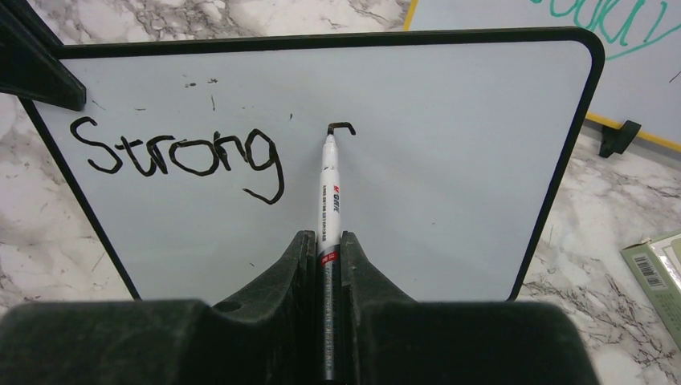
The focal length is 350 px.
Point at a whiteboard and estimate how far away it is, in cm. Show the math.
Location: (450, 176)
Edges: (65, 176), (565, 163)
Size in the image = √((565 − 65)² + (176 − 163)²) = 500 px
Actual size ≈ 30.1 cm
Depth = focal length × actual size ÷ size in the image = 350 × 30.1 ÷ 500 = 21.1 cm
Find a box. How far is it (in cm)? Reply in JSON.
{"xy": [651, 257], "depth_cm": 29.3}
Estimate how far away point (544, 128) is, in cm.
19.2
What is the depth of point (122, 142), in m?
0.199
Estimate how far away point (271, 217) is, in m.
0.228
